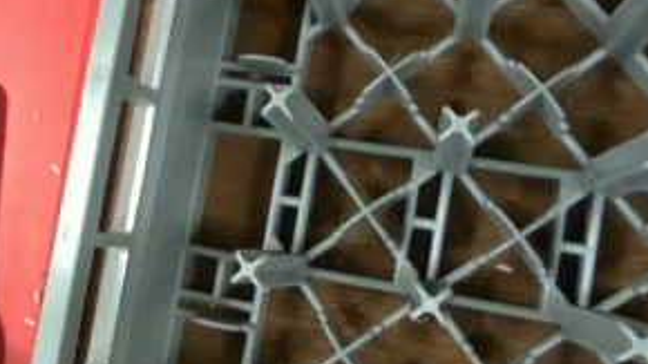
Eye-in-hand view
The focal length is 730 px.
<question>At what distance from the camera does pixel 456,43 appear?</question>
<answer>0.302 metres.</answer>
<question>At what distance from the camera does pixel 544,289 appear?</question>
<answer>0.283 metres.</answer>
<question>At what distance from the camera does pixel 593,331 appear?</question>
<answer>0.242 metres.</answer>
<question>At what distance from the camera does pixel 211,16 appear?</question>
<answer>0.290 metres.</answer>
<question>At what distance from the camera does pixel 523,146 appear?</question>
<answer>0.293 metres.</answer>
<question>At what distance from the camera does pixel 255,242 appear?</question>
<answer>0.306 metres.</answer>
